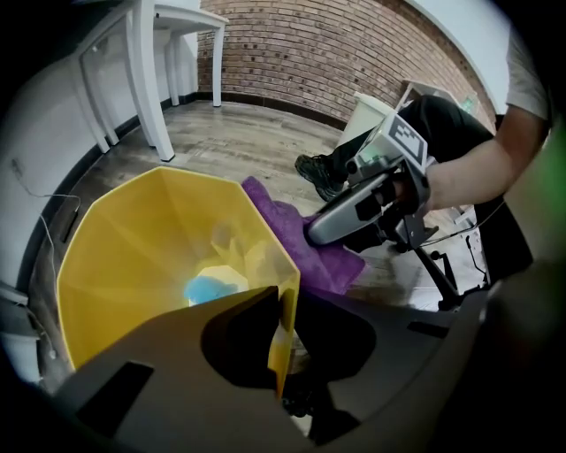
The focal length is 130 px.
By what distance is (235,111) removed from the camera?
0.88 m

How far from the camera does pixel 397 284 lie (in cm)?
42.5

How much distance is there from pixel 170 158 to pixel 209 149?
7.73 inches

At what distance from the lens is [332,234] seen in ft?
0.40

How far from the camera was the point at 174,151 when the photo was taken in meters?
0.53

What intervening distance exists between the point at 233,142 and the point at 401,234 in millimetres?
786

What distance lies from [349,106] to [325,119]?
0.27 meters

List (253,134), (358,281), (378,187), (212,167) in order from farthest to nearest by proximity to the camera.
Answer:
(253,134)
(212,167)
(358,281)
(378,187)

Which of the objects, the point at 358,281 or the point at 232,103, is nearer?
the point at 358,281

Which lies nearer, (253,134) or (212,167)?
(212,167)

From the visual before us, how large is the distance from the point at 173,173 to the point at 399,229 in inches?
10.27

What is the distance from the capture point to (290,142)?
0.75 metres

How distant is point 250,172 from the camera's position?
0.54 meters

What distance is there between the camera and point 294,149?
2.332 ft

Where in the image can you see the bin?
[133,266]

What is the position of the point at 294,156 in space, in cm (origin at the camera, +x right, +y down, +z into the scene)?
(6.5, -36.3, 67.5)

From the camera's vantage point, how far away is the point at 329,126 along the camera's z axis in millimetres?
1112

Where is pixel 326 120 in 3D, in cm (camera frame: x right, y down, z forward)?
(42.6, -99.6, 107.6)
